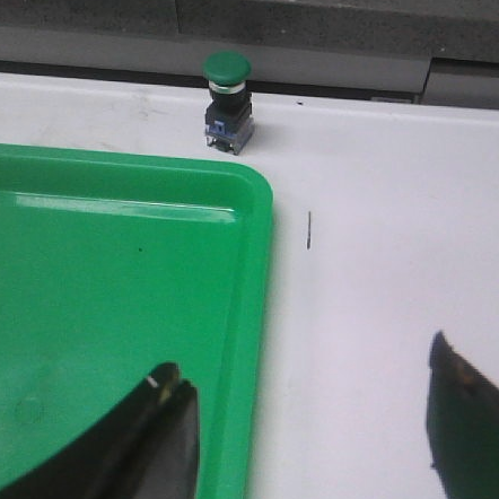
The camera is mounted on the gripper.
[request] As the wrist camera sees it, which direction, left or right, brings the gripper toward contact with the green button located at column 225, row 68?
[reply] left
[request] If the camera swivels sideways, in which direction, left or right, is the green tray located at column 94, row 266 lost before it is ever centred?
[reply] right
